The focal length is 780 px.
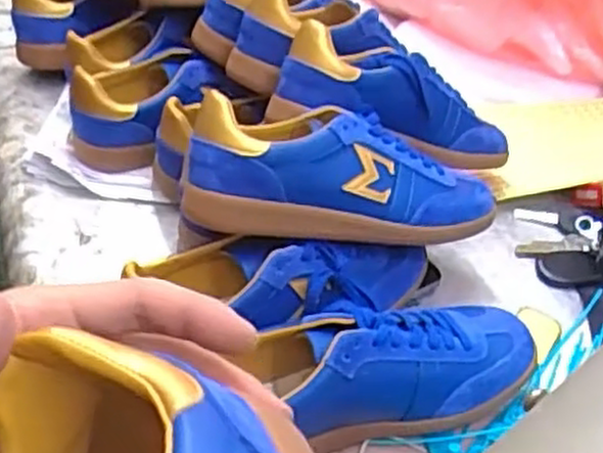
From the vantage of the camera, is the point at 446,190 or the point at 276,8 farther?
the point at 276,8

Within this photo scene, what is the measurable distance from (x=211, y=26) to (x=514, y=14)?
0.385 meters

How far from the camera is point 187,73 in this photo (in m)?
0.715

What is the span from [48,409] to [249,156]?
296 millimetres

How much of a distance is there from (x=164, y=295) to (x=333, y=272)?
0.268 m

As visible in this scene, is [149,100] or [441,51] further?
[441,51]

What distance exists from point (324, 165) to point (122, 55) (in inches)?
13.93

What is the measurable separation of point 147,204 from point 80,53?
16.9cm

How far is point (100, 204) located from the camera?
2.322 ft

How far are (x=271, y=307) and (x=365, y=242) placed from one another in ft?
0.270

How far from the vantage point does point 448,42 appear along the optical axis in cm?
96.4

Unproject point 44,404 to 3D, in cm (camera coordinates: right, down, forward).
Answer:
(-7.5, 5.1, 23.4)

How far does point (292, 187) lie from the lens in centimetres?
52.5

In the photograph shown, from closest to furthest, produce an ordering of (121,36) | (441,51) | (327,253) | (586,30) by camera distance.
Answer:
1. (327,253)
2. (121,36)
3. (586,30)
4. (441,51)

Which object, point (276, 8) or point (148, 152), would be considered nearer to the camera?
point (276, 8)

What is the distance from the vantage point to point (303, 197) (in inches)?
20.93

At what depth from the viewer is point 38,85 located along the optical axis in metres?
0.807

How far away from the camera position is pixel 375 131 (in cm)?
56.3

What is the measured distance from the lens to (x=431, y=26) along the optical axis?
991 mm

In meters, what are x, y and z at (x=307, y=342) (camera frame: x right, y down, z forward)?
(0.004, 0.073, 0.501)

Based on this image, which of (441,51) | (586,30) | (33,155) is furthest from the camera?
(441,51)

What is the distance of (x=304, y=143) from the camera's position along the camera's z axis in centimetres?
52.7

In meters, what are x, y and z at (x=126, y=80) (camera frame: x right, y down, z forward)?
(-0.165, -0.138, 0.735)
